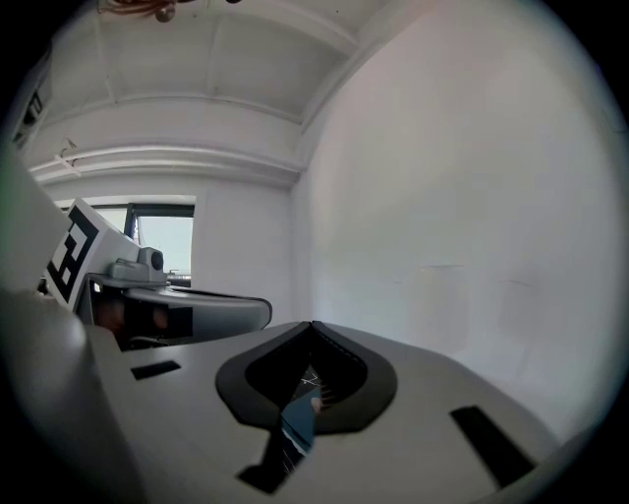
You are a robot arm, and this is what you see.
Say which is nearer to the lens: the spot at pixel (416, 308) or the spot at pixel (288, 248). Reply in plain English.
Out of the spot at pixel (416, 308) and the spot at pixel (288, 248), closest to the camera is the spot at pixel (416, 308).
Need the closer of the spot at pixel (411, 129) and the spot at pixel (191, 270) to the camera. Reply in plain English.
Measured from the camera, the closer of the spot at pixel (411, 129) and the spot at pixel (191, 270) is the spot at pixel (411, 129).
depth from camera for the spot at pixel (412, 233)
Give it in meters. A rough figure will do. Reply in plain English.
The depth of the spot at pixel (412, 233) is 0.5m.
